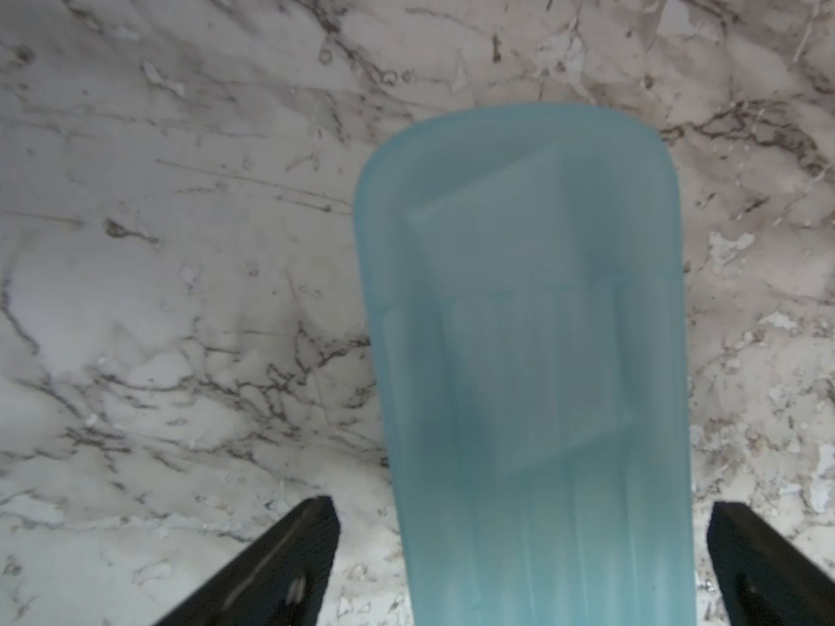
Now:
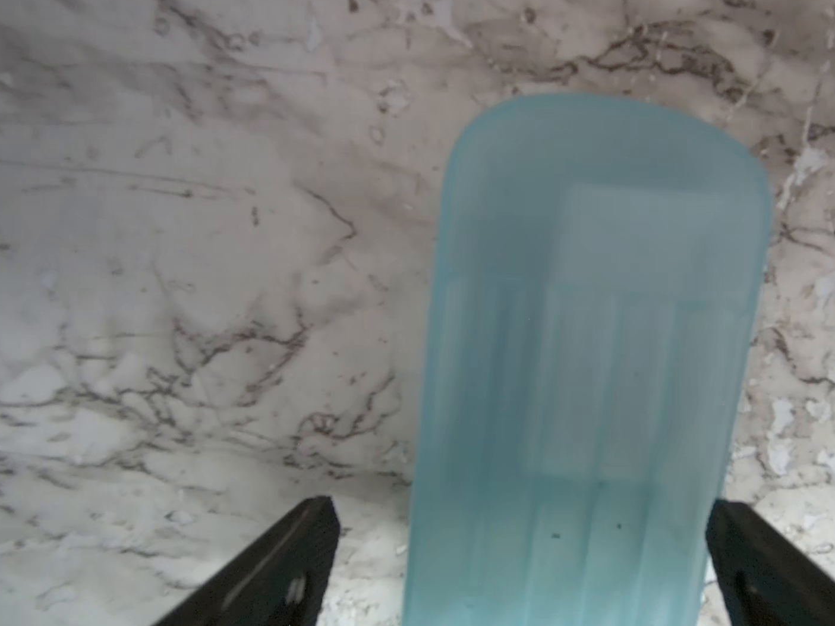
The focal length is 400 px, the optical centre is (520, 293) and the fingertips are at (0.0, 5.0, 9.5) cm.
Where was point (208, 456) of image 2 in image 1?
[311, 452]
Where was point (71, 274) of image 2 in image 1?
[211, 272]
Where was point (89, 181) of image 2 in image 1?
[240, 188]
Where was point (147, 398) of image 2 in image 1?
[263, 392]
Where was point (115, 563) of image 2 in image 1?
[211, 545]
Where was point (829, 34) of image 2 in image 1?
out of view
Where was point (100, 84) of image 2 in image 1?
[263, 102]
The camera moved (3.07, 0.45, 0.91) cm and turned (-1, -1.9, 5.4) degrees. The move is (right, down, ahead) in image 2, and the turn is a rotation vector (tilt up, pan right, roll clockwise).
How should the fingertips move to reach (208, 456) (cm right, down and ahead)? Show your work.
Same point in image 1: (311, 452)
Lens distortion: small
With the camera's turn undone = (311, 452) rotated by (1, 1.9, -5.4) degrees = (344, 459)
Parallax in x = 344 − 208 = 136 px
Pixels from centre = 344 − 520 = -176 px
Depth = (focal length × move right − pixels from centre × move ahead) / parallax = (400 × 3.07 − (-176) × 0.91) / 136 = (1228 − (-160.16)) / 136 = 1388.16 / 136 = 10.2 cm
Right of the camera ≈ -8.0 cm
Down from the camera ≈ 3.9 cm
From the fingertips = (right, down, depth) − fingertips = (-8.0, 3.9, 10.2) − (0.0, 5.0, 9.5) = (-8.0, -1.1, 0.7) cm
Between the fingers? no
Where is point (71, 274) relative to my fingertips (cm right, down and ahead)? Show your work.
Same point in image 1: (211, 272)
Lens distortion: small
With the camera's turn undone = (211, 272) rotated by (1, 1.9, -5.4) degrees = (231, 293)
Parallax in x = 231 − 71 = 160 px
Pixels from centre = 231 − 520 = -289 px
Depth = (focal length × move right − pixels from centre × move ahead) / parallax = (400 × 3.07 − (-289) × 0.91) / 160 = (1228 − (-262.99)) / 160 = 1490.99 / 160 = 9.3 cm
Right of the camera = (x − centre x) × depth / focal length = (71 − 520) × 9.3 / 400 = -10.4 cm
Down from the camera = (y − centre y) × depth / focal length = (274 − 293) × 9.3 / 400 = -0.4 cm
From the fingertips = (right, down, depth) − fingertips = (-10.4, -0.4, 9.3) − (0.0, 5.0, 9.5) = (-10.4, -5.4, -0.2) cm
Between the fingers? no
